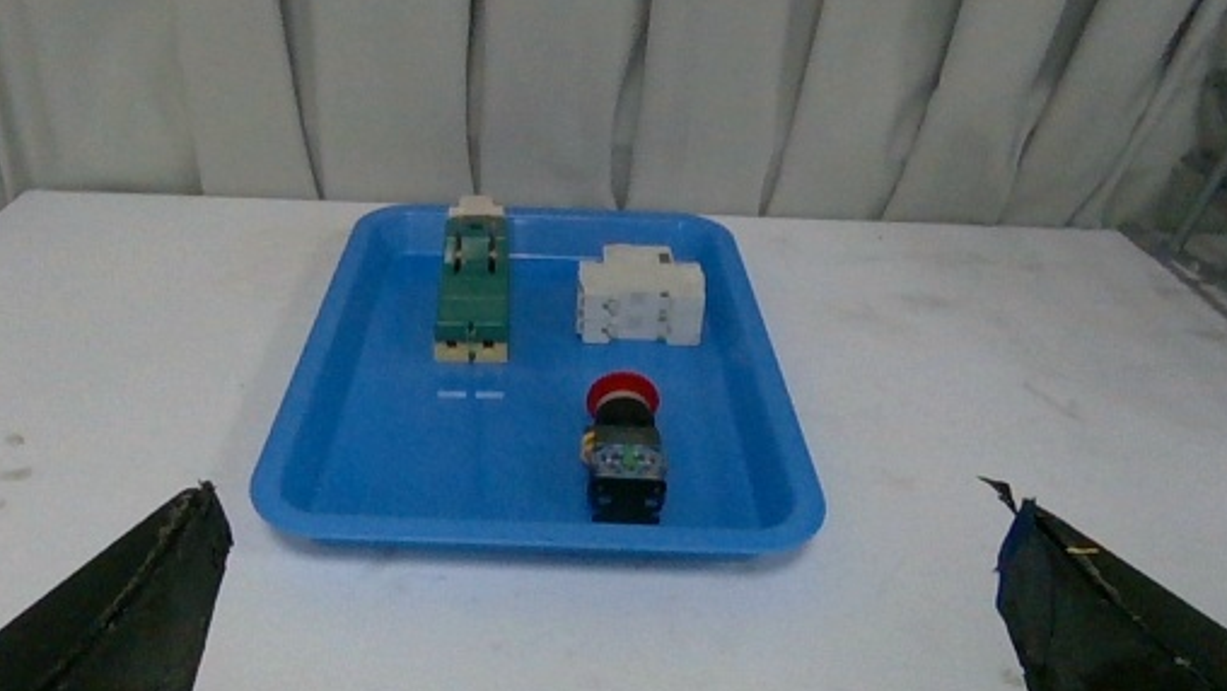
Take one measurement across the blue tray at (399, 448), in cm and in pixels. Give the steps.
Physical size ≈ 25.9 cm
Opposite edges: (295, 371), (785, 389)
Size in pixels = √((785 - 295)² + (389 - 371)²) = 490 px
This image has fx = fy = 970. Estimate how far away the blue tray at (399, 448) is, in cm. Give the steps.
Depth = focal length × physical size / size in pixels = 970 × 25.9 / 490 = 51.3 cm
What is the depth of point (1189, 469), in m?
0.51
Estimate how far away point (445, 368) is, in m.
0.57
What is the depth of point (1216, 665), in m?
0.07
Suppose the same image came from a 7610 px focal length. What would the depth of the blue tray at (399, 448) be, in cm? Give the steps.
Depth = focal length × physical size / size in pixels = 7610 × 25.9 / 490 = 402.2 cm
